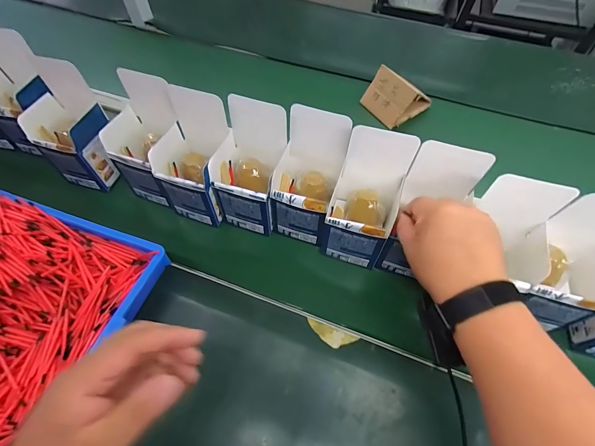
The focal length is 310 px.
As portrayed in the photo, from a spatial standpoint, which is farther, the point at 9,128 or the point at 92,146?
the point at 9,128

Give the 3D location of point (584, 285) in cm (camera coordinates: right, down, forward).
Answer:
(34.2, 7.4, 36.7)

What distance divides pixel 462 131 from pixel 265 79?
0.633m

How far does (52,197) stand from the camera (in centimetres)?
63.3

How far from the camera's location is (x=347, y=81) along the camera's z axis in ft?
3.331

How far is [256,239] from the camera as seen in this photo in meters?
0.569

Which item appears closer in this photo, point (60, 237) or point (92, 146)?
point (60, 237)

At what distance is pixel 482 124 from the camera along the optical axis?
0.740 meters

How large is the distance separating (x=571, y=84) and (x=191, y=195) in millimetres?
854

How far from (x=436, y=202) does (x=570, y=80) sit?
70.1cm

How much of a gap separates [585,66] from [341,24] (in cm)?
61.8

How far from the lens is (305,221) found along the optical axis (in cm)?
43.0

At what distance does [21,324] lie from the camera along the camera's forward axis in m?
0.366

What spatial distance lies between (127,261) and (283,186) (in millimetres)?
236

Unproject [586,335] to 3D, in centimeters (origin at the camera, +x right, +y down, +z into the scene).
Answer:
(35.9, 13.9, 38.1)

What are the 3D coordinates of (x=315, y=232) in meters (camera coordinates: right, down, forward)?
(0.026, 0.015, 0.449)

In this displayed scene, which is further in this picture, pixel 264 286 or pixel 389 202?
pixel 264 286

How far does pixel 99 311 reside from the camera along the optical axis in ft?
1.278

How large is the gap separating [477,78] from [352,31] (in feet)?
1.247

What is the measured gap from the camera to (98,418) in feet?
0.636

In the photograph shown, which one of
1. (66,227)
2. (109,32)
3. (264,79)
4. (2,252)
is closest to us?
(2,252)

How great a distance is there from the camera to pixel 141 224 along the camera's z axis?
551 mm

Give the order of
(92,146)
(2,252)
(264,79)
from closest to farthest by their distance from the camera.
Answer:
(2,252) < (92,146) < (264,79)
